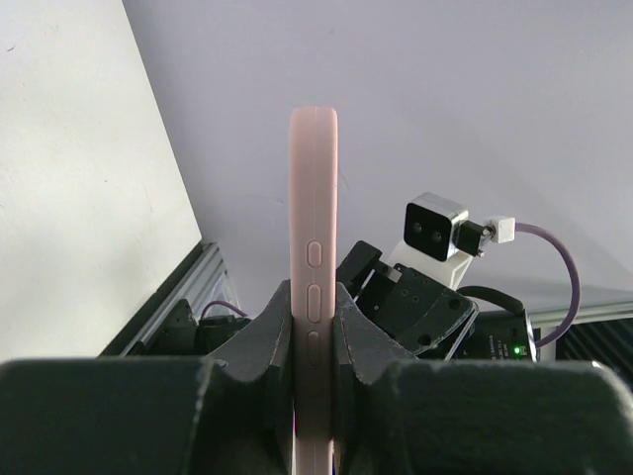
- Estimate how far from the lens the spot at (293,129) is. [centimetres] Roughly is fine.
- 9 centimetres
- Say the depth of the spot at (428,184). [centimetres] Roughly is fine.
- 77 centimetres
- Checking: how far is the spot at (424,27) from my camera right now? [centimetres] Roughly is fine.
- 65 centimetres
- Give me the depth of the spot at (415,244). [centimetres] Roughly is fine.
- 31 centimetres
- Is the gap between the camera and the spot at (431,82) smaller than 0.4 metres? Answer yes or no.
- no
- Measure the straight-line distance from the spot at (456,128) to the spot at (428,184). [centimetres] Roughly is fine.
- 12 centimetres
